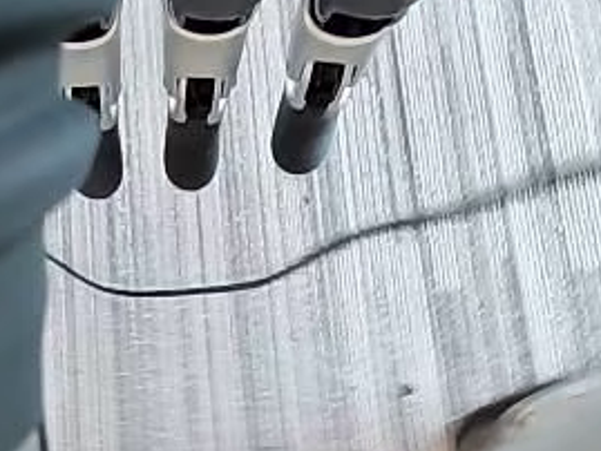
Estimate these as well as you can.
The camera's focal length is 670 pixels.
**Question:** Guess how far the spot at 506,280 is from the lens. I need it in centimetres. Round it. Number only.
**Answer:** 59

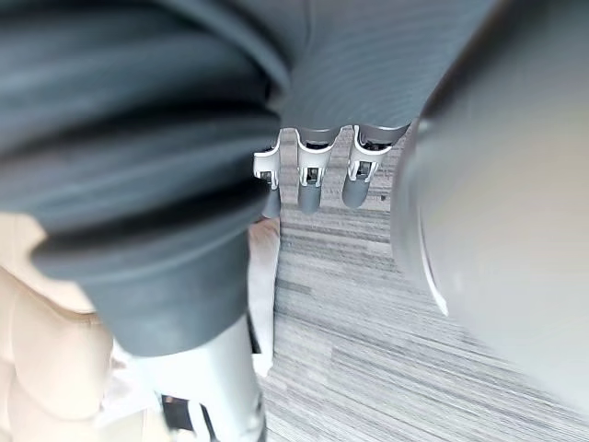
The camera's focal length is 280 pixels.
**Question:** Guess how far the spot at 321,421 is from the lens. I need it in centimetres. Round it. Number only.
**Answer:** 67

